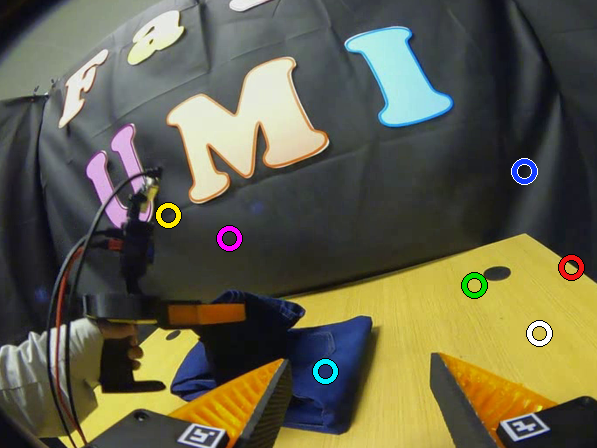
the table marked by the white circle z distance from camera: 9.0 inches
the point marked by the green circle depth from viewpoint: 16.4 inches
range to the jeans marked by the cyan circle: 12.2 inches
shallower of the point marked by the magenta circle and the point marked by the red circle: The point marked by the red circle
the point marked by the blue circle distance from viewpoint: 18.4 inches
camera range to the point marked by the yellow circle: 27.2 inches
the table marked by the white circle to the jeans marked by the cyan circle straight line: 11.5 inches
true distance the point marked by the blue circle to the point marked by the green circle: 13.2 inches
